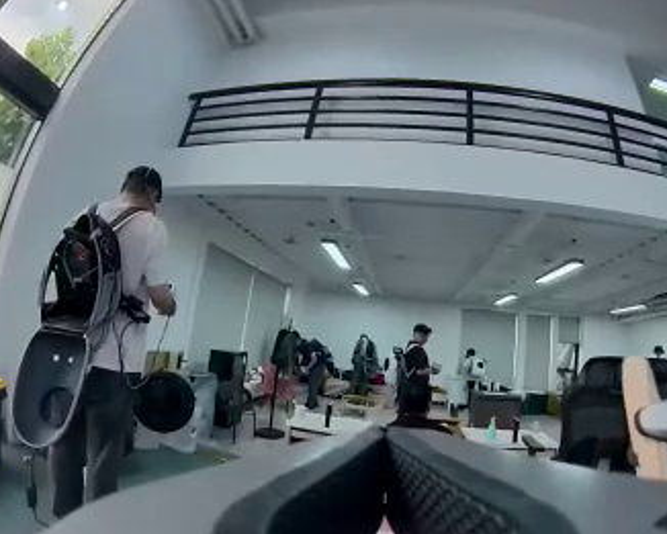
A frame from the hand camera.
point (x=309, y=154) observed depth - 2.63 metres
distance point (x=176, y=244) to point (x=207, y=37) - 2.67 metres
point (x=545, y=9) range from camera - 2.63 metres
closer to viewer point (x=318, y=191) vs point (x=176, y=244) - point (x=318, y=191)
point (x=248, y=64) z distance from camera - 3.47 metres
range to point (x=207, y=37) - 3.40 metres
